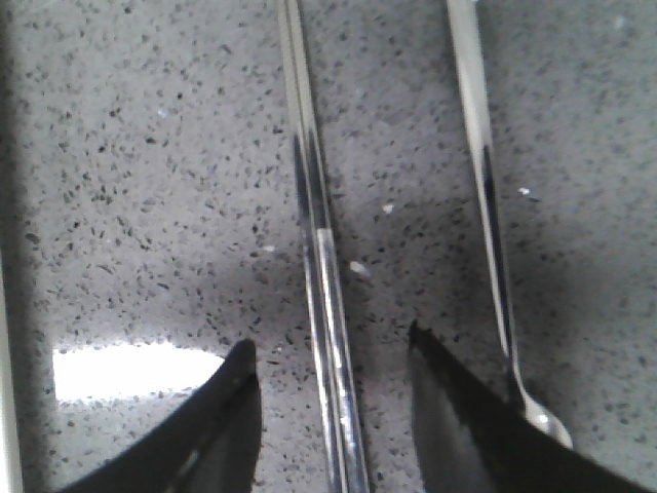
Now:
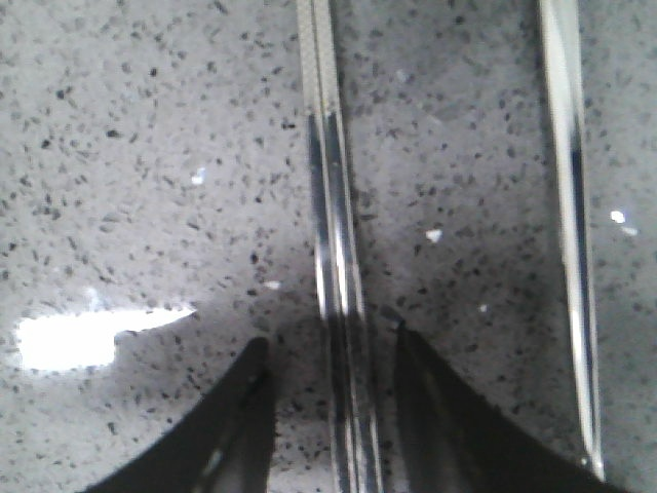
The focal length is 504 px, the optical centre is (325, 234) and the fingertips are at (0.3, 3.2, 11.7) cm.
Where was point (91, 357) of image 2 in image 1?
[133, 307]
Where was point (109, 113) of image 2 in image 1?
[148, 126]
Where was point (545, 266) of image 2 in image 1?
[471, 228]
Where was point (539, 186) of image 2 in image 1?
[463, 169]
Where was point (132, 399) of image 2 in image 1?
[165, 337]
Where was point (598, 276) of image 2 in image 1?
[512, 235]
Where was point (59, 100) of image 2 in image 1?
[111, 117]
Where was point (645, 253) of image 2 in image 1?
[546, 216]
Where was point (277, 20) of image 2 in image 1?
[267, 56]
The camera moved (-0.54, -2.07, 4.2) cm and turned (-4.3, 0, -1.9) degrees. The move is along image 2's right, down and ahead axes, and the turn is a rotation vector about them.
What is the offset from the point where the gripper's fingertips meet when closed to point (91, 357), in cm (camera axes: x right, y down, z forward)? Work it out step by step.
Match in image 1: (133, 307)
Lens distortion: small
Without the rotation = (133, 307) rotated by (4.3, 0, 1.9) degrees = (133, 262)
Shift in y = 262 - 357 = -95 px
Pixels from centre = 262 - 234 = 28 px
Depth = (focal length * move down - pixels from centre * move ahead) / shift = (504 * (-2.07) - 28 * 4.2) / (-95) = (-1043.28 - 117.6) / (-95) = -1160.88 / (-95) = 12.2 cm
Right of the camera = (x - centre x) * depth / focal length = (91 - 325) * 12.2 / 504 = -5.7 cm
Down from the camera = (y - centre y) * depth / focal length = (357 - 234) * 12.2 / 504 = 3.0 cm
Offset = (right, down, depth) - fingertips = (-5.7, 3.0, 12.2) - (0.3, 3.2, 11.7) = (-6.0, -0.2, 0.5) cm
Between the fingers? no
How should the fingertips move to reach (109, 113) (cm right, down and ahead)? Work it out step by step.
Match in image 1: (148, 126)
Lens distortion: small
Without the rotation = (148, 126) rotated by (4.3, 0, 1.9) degrees = (149, 80)
Shift in x = 149 - 109 = 40 px
Pixels from centre = 149 - 325 = -176 px
Depth = (focal length * move right - pixels from centre * move ahead) / shift = (504 * (-0.54) - (-176) * 4.2) / 40 = (-272.16 - (-739.2)) / 40 = 467.04 / 40 = 11.7 cm
Right of the camera = (x - centre x) * depth / focal length = (109 - 325) * 11.7 / 504 = -5.0 cm
Down from the camera = (y - centre y) * depth / focal length = (113 - 234) * 11.7 / 504 = -2.8 cm
Offset = (right, down, depth) - fingertips = (-5.0, -2.8, 11.7) - (0.3, 3.2, 11.7) = (-5.3, -6.0, 0.0) cm
Between the fingers? no
